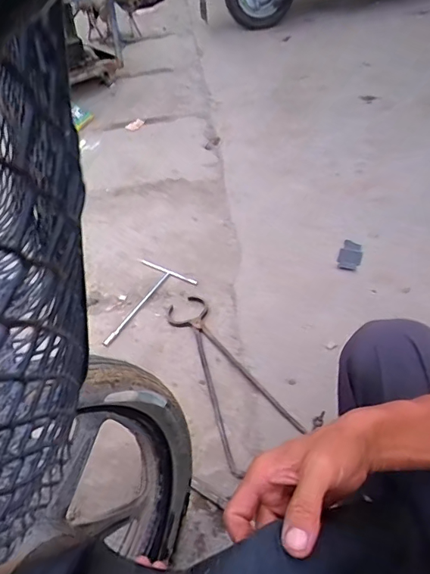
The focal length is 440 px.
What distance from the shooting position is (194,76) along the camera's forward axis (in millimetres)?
2055

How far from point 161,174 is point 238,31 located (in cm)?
117.5

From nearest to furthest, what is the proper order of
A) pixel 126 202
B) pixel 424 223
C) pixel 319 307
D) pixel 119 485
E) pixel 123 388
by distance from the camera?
pixel 123 388 < pixel 119 485 < pixel 319 307 < pixel 424 223 < pixel 126 202

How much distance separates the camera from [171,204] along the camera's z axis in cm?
148.6

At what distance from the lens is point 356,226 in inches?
49.39

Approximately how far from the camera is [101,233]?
4.462ft

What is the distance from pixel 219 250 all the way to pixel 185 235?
13.2 centimetres

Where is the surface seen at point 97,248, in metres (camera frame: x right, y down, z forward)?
(-0.349, -0.113, 1.317)

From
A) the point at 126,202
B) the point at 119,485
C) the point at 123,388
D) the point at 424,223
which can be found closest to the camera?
the point at 123,388

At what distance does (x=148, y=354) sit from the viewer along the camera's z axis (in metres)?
1.070

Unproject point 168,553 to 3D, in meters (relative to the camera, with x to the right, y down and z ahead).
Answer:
(-0.075, 0.429, 0.717)

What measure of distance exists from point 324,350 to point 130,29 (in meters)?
2.189

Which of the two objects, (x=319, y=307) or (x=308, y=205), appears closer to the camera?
(x=319, y=307)

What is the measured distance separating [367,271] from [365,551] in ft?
2.891

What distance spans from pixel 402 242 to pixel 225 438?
2.260 feet

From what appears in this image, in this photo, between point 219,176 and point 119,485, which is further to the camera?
point 219,176

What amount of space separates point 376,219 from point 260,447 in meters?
0.725

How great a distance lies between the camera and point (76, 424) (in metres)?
0.563

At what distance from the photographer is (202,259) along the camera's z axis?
4.221 ft

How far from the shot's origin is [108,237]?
4.450 ft

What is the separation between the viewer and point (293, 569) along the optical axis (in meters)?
0.319

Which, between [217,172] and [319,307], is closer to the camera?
[319,307]

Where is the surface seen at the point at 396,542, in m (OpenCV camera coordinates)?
(0.144, 0.203, 0.353)
